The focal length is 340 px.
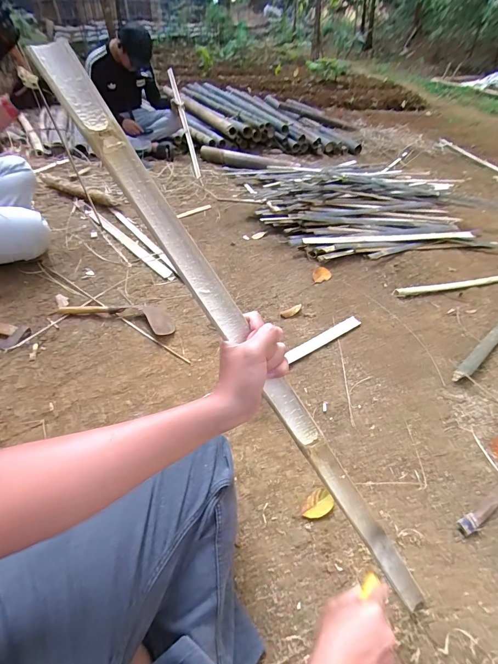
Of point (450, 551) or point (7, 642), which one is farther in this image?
point (450, 551)

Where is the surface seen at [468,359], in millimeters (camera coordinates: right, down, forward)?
(669, 83, 1022)

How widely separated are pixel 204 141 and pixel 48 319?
78.20 inches

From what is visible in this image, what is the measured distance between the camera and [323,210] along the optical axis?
5.265ft

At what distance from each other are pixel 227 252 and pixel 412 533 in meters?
1.18

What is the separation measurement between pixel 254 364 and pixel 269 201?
59.91 inches

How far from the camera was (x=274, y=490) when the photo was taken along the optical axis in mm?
725

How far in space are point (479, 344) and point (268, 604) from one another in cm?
98.0

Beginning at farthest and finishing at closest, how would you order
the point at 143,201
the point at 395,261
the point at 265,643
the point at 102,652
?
the point at 395,261 → the point at 265,643 → the point at 102,652 → the point at 143,201

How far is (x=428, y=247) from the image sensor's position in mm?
1576

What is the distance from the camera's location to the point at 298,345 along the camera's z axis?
1.07m

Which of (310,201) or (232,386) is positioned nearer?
(232,386)

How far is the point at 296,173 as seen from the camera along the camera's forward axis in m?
2.02

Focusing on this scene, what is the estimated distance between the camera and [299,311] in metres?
1.19

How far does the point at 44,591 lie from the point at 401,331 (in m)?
1.11

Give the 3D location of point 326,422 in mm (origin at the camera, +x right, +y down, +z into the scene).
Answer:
(200, 234, 867)

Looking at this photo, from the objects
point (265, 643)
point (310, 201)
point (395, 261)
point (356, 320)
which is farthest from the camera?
point (310, 201)

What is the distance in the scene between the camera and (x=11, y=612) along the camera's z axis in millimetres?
371

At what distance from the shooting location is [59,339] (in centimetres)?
104.0

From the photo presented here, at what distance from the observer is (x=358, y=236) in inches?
59.75

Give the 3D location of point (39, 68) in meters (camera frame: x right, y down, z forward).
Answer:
(-0.166, -0.209, 0.266)

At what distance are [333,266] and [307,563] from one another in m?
1.09

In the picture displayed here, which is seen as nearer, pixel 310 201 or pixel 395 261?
pixel 395 261
